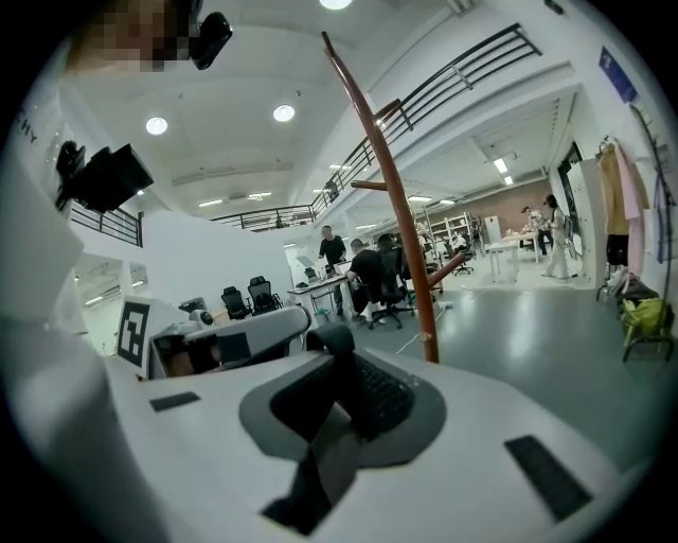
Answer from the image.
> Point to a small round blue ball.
This image doesn't seem to have a small round blue ball in it.
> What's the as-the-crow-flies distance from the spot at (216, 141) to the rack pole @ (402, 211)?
approx 6.05 m
